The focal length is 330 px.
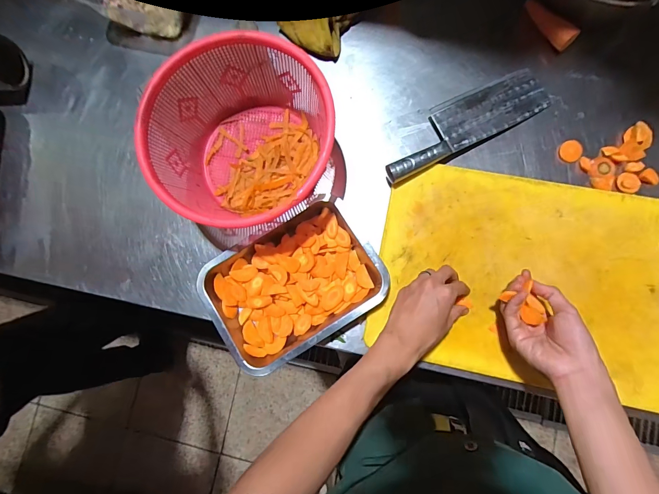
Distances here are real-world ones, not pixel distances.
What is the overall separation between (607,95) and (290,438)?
0.666 metres

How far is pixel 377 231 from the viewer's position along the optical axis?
51.9 centimetres

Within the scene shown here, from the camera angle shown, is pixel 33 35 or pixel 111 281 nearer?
pixel 111 281

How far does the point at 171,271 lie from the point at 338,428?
36.9 centimetres

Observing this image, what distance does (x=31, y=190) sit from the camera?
0.595 m

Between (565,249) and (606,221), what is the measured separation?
7.0cm

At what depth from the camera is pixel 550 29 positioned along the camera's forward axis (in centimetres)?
52.0

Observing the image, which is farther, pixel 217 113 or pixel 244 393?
pixel 244 393

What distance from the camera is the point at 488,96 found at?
52.8 cm

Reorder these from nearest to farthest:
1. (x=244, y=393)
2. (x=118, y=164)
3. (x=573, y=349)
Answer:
(x=573, y=349), (x=118, y=164), (x=244, y=393)

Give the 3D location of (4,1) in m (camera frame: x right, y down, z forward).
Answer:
(-0.594, -0.449, 0.608)

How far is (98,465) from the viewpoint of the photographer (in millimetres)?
1321

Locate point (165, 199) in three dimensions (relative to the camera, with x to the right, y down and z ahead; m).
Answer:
(-0.209, -0.060, 0.424)

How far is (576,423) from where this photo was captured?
13.60 inches

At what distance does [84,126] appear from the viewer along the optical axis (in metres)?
0.593

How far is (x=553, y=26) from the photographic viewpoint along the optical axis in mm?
516

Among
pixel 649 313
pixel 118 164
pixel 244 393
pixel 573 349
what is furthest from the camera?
pixel 244 393

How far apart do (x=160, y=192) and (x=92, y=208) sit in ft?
0.820

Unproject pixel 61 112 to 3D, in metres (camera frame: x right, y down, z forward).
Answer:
(-0.481, -0.242, 0.597)

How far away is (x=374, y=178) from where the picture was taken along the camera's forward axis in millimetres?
546

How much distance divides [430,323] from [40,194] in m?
0.688

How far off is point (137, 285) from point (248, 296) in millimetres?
198

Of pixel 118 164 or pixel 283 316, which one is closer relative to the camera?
pixel 283 316
